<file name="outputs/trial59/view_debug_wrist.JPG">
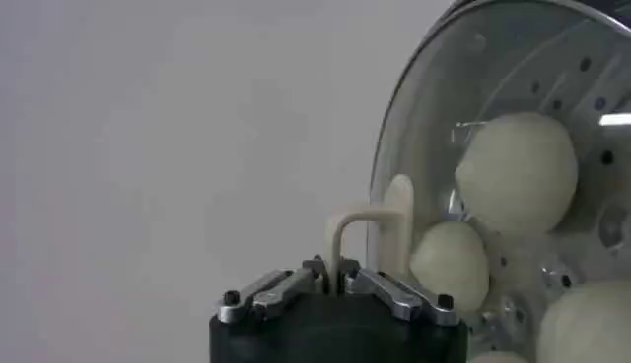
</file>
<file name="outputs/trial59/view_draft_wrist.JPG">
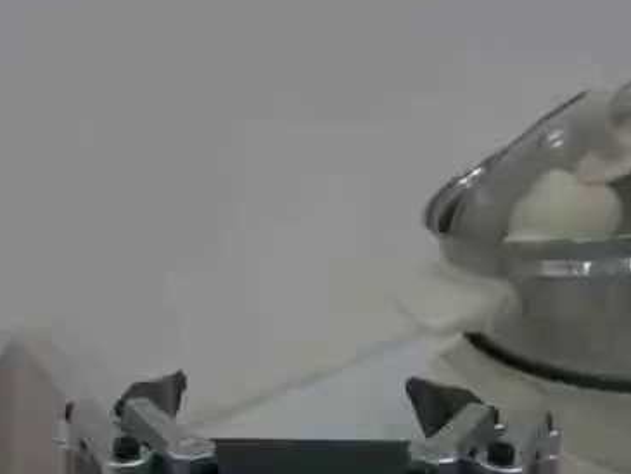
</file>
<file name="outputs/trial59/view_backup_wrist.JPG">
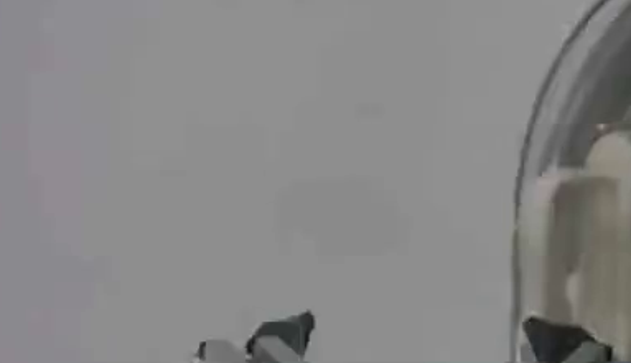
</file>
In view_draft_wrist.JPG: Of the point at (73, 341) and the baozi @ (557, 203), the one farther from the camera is the point at (73, 341).
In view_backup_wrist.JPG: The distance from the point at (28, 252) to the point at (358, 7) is 43.8 cm.
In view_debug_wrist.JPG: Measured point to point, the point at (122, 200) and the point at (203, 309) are 21.9 cm apart.
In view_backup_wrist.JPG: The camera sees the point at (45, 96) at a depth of 61.1 cm.
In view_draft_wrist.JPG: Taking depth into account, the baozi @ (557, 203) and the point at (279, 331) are 38.7 cm apart.
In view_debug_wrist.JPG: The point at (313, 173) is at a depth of 50.4 cm.
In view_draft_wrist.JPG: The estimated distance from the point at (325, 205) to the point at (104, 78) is 28.9 cm.
